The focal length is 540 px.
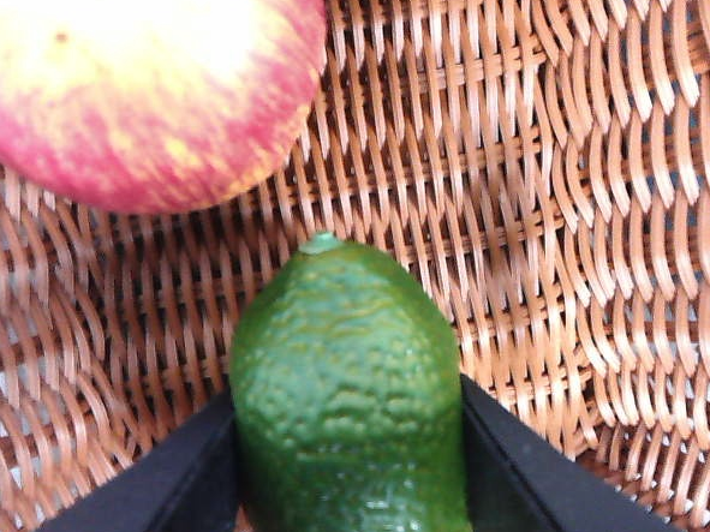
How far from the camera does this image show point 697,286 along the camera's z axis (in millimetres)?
129

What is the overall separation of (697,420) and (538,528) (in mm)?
85

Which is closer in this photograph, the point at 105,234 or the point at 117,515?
the point at 117,515

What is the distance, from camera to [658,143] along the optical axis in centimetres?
13.1

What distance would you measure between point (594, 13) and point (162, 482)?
0.472ft

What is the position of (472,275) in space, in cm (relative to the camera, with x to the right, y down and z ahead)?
(3.5, 0.3, 16.2)

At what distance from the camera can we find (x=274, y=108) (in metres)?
0.097

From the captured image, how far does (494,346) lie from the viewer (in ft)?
0.540

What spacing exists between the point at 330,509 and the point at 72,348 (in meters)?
0.093

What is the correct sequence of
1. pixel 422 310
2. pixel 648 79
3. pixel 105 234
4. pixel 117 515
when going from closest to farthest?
pixel 117 515 < pixel 422 310 < pixel 648 79 < pixel 105 234

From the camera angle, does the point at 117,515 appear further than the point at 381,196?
No

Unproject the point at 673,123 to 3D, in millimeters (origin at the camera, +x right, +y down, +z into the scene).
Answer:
(74, -33, 127)

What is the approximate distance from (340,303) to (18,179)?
0.097m

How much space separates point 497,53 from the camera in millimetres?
156

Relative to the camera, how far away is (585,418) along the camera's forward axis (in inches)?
6.47

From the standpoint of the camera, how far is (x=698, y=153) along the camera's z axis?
0.124 meters

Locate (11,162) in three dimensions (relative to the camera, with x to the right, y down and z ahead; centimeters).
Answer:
(-5.7, -1.7, 9.0)

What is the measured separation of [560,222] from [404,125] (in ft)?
0.175

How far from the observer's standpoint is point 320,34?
103 millimetres

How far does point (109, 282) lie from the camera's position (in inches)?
6.01

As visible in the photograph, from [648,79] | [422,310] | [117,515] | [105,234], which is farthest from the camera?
[105,234]

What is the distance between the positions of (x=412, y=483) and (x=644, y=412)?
92 mm

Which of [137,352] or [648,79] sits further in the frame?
[137,352]
